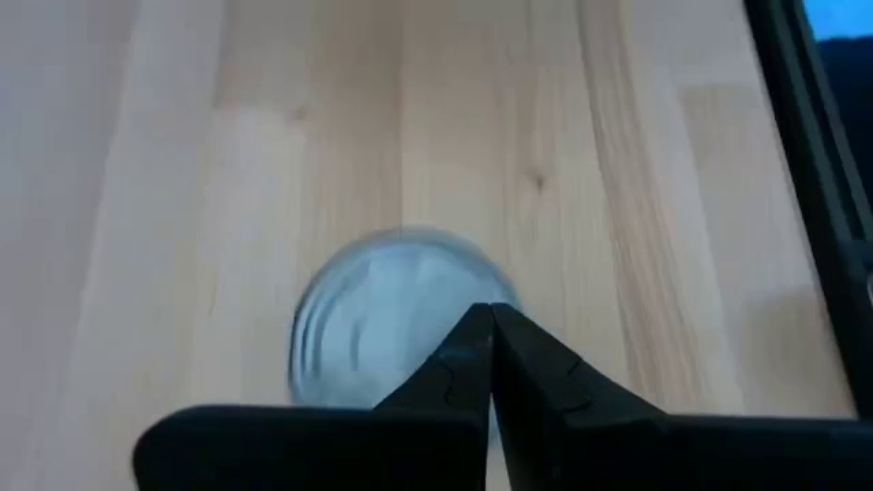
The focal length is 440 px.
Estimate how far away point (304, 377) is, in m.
0.178
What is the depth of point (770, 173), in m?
0.205
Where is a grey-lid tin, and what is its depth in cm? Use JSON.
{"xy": [396, 321], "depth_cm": 18.4}
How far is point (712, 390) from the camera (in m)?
0.179
